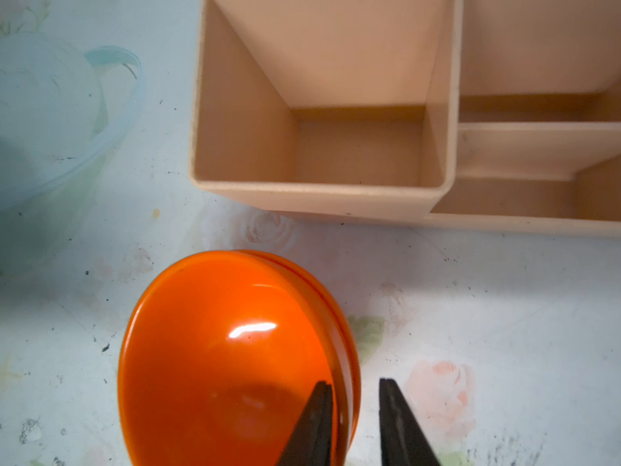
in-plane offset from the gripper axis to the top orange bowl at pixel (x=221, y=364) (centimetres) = left: 6.3, down: 2.2
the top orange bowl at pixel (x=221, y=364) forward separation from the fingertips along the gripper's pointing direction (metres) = 0.027
